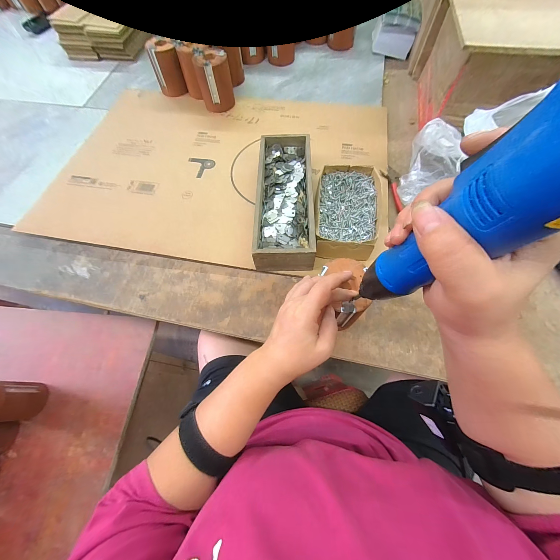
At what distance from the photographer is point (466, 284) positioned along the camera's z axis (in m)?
0.114

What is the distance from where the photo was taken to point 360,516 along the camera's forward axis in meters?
0.159

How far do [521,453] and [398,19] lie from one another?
937 millimetres

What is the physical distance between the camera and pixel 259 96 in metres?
0.646

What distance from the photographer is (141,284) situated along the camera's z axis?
0.437 m

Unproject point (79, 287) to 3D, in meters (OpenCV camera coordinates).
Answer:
(-0.365, 0.013, 0.435)

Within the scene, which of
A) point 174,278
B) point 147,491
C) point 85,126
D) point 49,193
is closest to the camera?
point 147,491

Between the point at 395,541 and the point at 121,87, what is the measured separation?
102.7 cm

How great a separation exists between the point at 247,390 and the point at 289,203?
0.343m

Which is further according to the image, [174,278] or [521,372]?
[174,278]

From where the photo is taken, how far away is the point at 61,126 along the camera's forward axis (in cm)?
61.8

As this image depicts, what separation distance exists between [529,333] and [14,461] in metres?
1.030

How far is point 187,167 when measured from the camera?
21.07 inches

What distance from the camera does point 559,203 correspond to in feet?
0.278

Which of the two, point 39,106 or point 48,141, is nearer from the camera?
point 48,141

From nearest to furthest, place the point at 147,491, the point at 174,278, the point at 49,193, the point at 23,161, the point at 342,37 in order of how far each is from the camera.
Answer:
1. the point at 147,491
2. the point at 174,278
3. the point at 49,193
4. the point at 23,161
5. the point at 342,37

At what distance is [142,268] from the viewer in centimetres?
45.0

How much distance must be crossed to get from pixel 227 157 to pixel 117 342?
0.540m

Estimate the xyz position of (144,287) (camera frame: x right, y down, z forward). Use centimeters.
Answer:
(-24.7, 1.3, 43.4)

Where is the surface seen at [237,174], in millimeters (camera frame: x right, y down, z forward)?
(-93, -232, 525)

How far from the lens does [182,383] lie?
0.775m

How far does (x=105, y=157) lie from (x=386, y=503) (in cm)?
75.5

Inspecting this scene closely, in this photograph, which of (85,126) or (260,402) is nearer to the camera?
(260,402)
